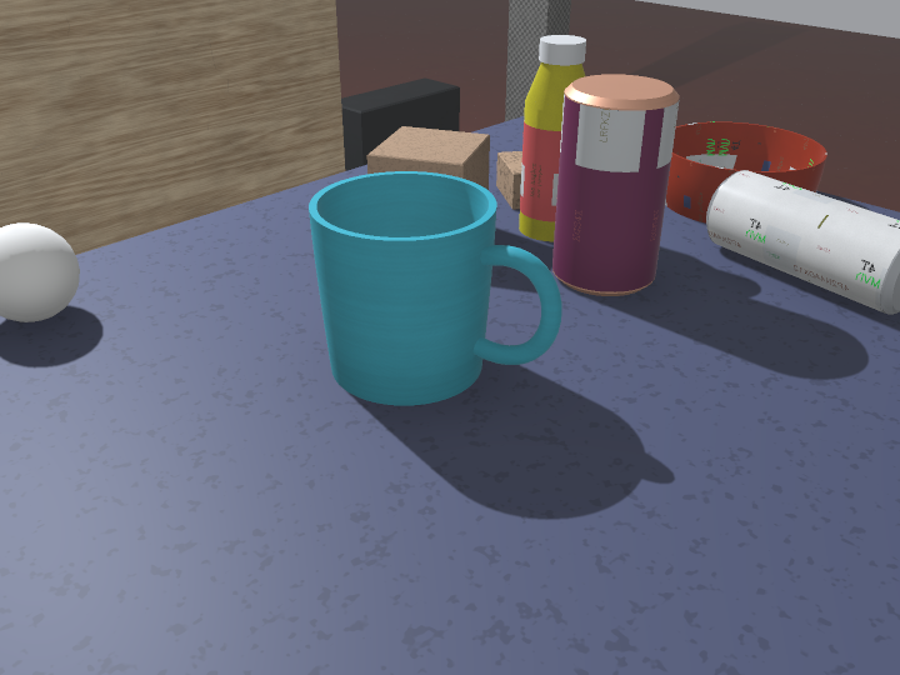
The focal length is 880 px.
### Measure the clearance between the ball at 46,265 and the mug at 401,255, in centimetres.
15.5 cm

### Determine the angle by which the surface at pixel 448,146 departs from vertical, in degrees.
90 degrees

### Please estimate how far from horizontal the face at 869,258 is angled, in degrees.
65 degrees

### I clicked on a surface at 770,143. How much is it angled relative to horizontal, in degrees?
87 degrees

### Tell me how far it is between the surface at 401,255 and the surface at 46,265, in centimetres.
22.2 cm

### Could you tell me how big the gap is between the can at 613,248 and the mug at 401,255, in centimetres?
8.5 cm

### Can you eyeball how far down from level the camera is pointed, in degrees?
30 degrees

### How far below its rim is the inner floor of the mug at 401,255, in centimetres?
9.0 cm

